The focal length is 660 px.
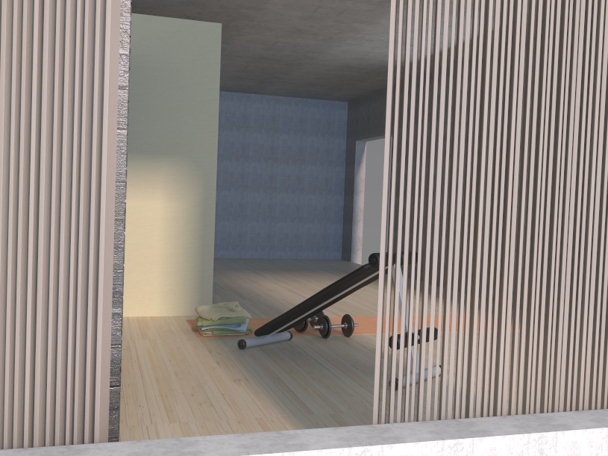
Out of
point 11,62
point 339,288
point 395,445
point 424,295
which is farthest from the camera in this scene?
point 339,288

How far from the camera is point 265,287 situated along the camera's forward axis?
765 cm

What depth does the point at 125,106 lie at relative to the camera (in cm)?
254

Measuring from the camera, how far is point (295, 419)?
3.14m

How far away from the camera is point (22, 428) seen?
2.03 meters

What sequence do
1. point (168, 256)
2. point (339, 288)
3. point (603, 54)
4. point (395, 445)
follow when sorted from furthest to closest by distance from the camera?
point (168, 256), point (339, 288), point (603, 54), point (395, 445)

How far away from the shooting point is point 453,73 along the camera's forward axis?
26.8 feet

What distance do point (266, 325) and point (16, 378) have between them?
2.53 m

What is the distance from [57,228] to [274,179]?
9.30 m

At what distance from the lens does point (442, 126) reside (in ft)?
7.80

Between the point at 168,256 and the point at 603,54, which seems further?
the point at 168,256

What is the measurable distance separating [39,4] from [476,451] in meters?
2.00

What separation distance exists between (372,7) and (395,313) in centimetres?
418

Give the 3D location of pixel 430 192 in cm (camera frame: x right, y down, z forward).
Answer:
(45, -13, 238)

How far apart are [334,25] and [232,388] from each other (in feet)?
13.6

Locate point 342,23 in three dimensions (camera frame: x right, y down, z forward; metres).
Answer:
(0.37, -2.00, 6.45)

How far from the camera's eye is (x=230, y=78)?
31.9 feet

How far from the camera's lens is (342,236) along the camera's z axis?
1169 centimetres

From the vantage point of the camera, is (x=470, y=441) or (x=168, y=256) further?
(x=168, y=256)

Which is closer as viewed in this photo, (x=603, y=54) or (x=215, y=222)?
(x=603, y=54)

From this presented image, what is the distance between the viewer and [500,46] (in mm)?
2451

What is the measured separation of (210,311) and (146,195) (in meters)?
1.20

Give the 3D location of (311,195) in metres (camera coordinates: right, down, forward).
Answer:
(0.13, -0.56, 11.49)
